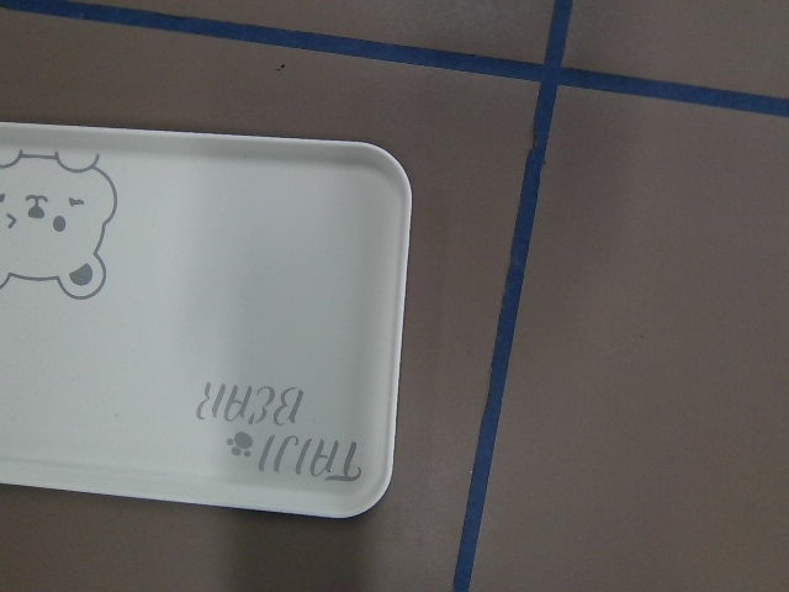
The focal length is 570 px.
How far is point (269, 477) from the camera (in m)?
0.35
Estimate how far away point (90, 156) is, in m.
0.35
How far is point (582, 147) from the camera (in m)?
0.33
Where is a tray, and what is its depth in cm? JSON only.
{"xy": [204, 284], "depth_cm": 35.0}
